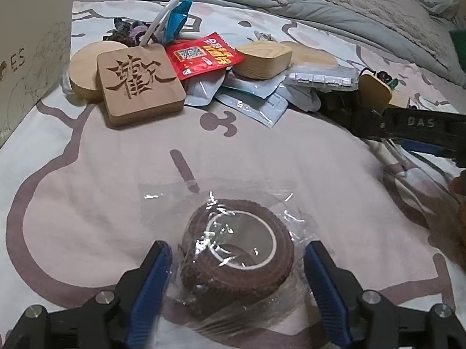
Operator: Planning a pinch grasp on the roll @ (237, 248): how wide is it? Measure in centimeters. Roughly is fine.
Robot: 5 cm
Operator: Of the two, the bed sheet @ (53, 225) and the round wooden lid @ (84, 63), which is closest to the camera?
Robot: the bed sheet
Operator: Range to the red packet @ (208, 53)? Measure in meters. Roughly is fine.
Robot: 0.22 m
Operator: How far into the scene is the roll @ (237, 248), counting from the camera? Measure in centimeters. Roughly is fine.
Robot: 10 cm
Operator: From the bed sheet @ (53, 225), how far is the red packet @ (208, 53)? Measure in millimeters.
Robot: 193 mm
